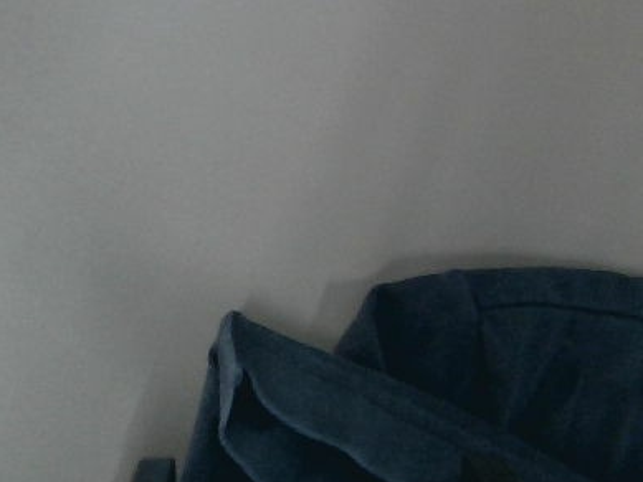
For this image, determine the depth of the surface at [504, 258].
About 10.0 in.

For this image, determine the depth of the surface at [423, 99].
About 10.1 in.

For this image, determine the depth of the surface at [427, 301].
About 9.3 in.

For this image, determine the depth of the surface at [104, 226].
About 8.6 in.

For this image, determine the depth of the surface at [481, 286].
About 9.5 in.

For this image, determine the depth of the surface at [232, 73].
About 9.5 in.

